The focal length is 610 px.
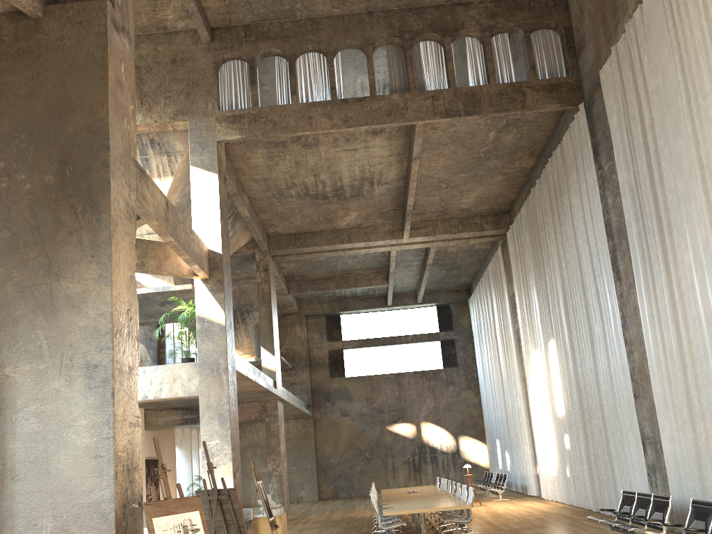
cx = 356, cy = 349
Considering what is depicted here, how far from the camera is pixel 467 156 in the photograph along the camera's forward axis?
16.2 metres

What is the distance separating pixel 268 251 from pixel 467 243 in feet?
22.7

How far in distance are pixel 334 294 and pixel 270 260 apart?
8069 millimetres

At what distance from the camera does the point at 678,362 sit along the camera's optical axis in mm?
9696

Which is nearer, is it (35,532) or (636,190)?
(35,532)

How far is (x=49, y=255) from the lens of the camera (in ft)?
18.6

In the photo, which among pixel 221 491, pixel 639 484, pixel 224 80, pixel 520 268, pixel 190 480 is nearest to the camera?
pixel 221 491

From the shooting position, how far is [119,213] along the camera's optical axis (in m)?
5.92

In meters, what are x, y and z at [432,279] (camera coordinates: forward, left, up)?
(27.37, -3.41, 3.16)

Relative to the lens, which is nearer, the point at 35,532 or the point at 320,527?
the point at 35,532

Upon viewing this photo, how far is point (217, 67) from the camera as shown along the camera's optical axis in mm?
13716

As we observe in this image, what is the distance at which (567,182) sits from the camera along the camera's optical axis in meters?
14.1

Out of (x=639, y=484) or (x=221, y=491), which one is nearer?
(x=221, y=491)

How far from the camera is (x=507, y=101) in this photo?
13.2 m

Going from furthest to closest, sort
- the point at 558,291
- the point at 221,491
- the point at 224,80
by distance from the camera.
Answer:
the point at 558,291
the point at 224,80
the point at 221,491

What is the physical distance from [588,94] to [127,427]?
37.6 feet

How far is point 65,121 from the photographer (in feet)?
19.4

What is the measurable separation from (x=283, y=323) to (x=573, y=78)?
61.5 feet

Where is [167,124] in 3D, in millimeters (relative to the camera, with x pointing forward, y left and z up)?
(13532, 4165, 4979)

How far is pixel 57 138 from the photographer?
19.3ft

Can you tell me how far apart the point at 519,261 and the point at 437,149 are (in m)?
5.02

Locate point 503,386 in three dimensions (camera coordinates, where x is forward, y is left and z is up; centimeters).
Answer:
(2307, -555, -141)

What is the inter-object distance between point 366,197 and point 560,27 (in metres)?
6.78
